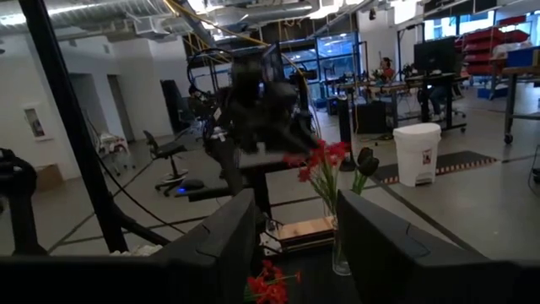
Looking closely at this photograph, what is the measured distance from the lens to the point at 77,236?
2943 mm

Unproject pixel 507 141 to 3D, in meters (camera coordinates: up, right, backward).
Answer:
(0.167, 3.250, -3.743)

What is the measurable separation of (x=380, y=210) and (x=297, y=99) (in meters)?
0.48

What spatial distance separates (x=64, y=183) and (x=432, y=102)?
6.78 m

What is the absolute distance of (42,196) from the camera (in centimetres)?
441.4

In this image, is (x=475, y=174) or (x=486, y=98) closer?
(x=475, y=174)

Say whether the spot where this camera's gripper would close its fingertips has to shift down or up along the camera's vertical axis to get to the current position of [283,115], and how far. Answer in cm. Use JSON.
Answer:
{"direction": "up", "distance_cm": 9.2}

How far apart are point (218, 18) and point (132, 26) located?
1639mm

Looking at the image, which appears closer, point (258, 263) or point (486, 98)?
point (258, 263)

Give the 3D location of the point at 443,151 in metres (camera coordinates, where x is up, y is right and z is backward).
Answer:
(0.027, 2.394, -3.807)

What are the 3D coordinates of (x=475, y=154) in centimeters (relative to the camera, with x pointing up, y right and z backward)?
(-0.8, 266.6, -355.9)

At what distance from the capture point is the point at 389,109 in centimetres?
520.6

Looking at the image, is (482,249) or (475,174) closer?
(482,249)

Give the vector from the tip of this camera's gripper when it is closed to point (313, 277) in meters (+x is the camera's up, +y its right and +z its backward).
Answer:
(-0.306, 0.096, -0.604)

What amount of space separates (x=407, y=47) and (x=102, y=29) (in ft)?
19.50

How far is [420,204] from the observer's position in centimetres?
260.4

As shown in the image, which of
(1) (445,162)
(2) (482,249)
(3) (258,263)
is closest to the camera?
(3) (258,263)

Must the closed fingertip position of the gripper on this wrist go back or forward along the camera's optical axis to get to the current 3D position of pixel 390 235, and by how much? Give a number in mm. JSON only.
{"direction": "back", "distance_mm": 39}

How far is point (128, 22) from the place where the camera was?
4848mm

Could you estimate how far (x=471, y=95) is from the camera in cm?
568.1

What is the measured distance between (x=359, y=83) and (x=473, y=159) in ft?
9.15

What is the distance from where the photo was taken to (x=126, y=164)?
518.6cm

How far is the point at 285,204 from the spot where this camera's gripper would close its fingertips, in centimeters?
298.9

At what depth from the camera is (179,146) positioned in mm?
3630

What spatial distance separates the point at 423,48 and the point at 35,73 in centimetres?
649.3

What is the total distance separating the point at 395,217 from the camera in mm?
79

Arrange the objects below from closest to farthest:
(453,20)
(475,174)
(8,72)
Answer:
(475,174) < (8,72) < (453,20)
